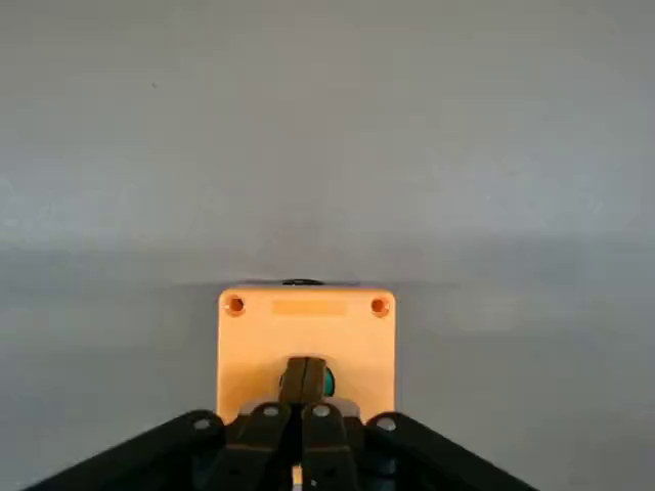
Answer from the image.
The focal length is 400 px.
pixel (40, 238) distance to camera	0.219 meters
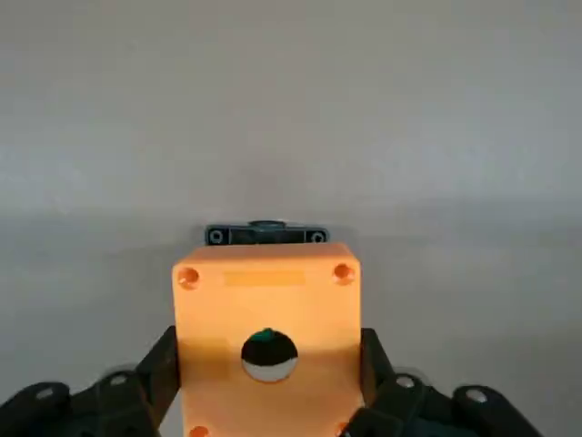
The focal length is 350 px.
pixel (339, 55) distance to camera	0.222 meters
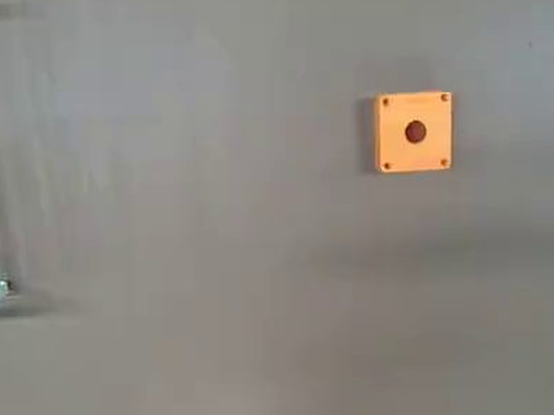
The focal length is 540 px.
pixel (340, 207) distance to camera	0.599 meters
